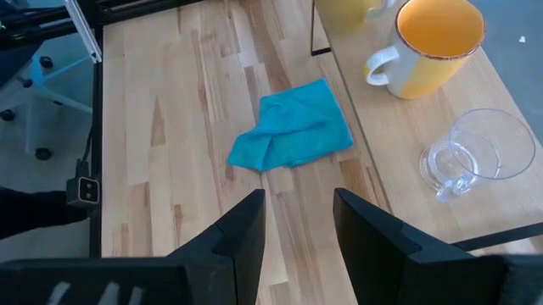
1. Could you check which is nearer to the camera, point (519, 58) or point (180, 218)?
Point (180, 218) is closer to the camera.
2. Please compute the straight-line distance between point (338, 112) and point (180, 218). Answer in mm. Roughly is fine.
About 350mm.
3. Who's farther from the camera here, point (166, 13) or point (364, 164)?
It would be point (166, 13).
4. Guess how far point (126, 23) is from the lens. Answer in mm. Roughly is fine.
I'd estimate 675mm.
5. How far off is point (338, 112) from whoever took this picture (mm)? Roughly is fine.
Its depth is about 519mm.
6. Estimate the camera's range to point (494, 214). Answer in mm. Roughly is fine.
The camera is 309mm from point (494, 214).
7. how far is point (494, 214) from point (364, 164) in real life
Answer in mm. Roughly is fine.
About 214mm apart.
